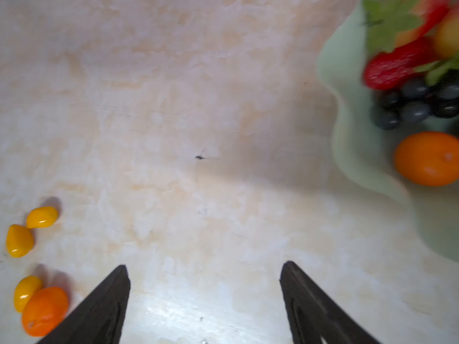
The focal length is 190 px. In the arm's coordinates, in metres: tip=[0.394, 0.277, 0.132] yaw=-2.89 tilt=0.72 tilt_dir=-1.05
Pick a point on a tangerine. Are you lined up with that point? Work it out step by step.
Tangerine: at (431, 154)
Spot straight below the gripper: (228, 239)
Offset right in the image ≈ 0.165 m
Offset up in the image ≈ 0.067 m
Image right, in the arm's axes = (cos(yaw), sin(yaw)) = (cos(-2.89), sin(-2.89)) = (-0.969, -0.249)
Image up, in the arm's axes = (-sin(yaw), cos(yaw)) = (0.249, -0.969)
Move = offset right × image right + offset up × image up = 0.165 × (-0.969, -0.249) + 0.067 × (0.249, -0.969) = (-0.143, -0.106) m
New position = tip + move = (0.394, 0.277) + (-0.143, -0.106) = (0.251, 0.171) m
Length of the move = √((-0.143)² + (-0.106)²) = 0.178 m
Lined up (within 0.02 m)? 0.178 ≥ 0.02, so no
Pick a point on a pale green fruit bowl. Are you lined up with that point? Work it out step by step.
Pale green fruit bowl: at (366, 141)
Spot straight below the gripper: (228, 239)
Offset right in the image ≈ 0.139 m
Offset up in the image ≈ 0.089 m
Image right, in the arm's axes = (cos(yaw), sin(yaw)) = (cos(-2.89), sin(-2.89)) = (-0.969, -0.249)
Image up, in the arm's axes = (-sin(yaw), cos(yaw)) = (0.249, -0.969)
Move = offset right × image right + offset up × image up = 0.139 × (-0.969, -0.249) + 0.089 × (0.249, -0.969) = (-0.113, -0.121) m
New position = tip + move = (0.394, 0.277) + (-0.113, -0.121) = (0.281, 0.156) m
Length of the move = √((-0.113)² + (-0.121)²) = 0.166 m
Lined up (within 0.02 m)? 0.166 ≥ 0.02, so no
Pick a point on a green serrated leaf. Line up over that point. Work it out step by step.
Green serrated leaf: at (422, 68)
Spot straight below the gripper: (228, 239)
Offset right in the image ≈ 0.165 m
Offset up in the image ≈ 0.131 m
Image right, in the arm's axes = (cos(yaw), sin(yaw)) = (cos(-2.89), sin(-2.89)) = (-0.969, -0.249)
Image up, in the arm's axes = (-sin(yaw), cos(yaw)) = (0.249, -0.969)
Move = offset right × image right + offset up × image up = 0.165 × (-0.969, -0.249) + 0.131 × (0.249, -0.969) = (-0.127, -0.168) m
New position = tip + move = (0.394, 0.277) + (-0.127, -0.168) = (0.267, 0.109) m
Length of the move = √((-0.127)² + (-0.168)²) = 0.211 m
Already lined up (within 0.02 m)? 0.211 ≥ 0.02, so no
